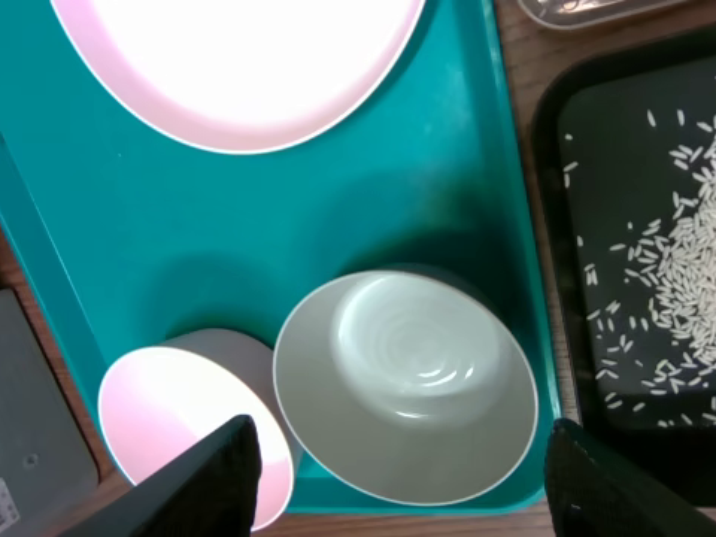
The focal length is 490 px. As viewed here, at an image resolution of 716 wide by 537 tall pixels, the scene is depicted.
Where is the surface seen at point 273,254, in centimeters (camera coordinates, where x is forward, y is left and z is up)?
(26.6, 4.5, 0.8)

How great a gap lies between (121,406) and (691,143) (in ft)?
1.081

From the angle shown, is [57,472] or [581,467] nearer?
[581,467]

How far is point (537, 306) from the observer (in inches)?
8.08

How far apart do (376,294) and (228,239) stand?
0.292ft

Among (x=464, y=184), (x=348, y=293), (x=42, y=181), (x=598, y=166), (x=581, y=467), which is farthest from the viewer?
(x=42, y=181)

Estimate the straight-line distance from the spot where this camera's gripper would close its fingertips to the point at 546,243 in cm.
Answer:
14.9

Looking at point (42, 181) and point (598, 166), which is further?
point (42, 181)

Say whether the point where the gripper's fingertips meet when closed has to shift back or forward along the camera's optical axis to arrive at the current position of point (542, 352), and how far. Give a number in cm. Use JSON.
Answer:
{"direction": "forward", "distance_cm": 12.1}

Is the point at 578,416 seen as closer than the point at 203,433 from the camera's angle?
Yes

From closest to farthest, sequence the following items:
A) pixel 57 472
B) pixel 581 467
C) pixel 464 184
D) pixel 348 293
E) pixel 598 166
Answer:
pixel 581 467 < pixel 598 166 < pixel 464 184 < pixel 348 293 < pixel 57 472

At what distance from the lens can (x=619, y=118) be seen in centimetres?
18.8

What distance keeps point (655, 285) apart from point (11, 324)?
39.5cm

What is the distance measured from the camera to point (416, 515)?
0.983 ft

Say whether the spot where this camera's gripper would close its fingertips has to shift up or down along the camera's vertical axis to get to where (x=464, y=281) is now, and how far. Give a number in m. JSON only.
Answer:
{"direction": "up", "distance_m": 0.029}

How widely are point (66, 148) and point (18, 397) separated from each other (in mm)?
177

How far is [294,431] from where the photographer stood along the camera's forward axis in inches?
9.27

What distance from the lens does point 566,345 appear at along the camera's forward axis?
0.739 ft

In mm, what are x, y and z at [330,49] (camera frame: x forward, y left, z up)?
(214, 12, 96)

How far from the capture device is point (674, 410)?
0.719 feet

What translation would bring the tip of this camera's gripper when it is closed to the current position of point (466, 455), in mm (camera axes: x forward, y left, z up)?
(140, -45, -58)

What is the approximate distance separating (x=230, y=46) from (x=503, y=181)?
141mm

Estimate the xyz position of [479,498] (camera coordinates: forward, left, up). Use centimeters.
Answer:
(26.1, -6.7, -12.7)

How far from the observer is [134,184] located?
0.283 meters

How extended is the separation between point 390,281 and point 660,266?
123 mm

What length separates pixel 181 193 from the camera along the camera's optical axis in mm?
274

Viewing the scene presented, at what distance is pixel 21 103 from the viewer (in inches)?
11.43
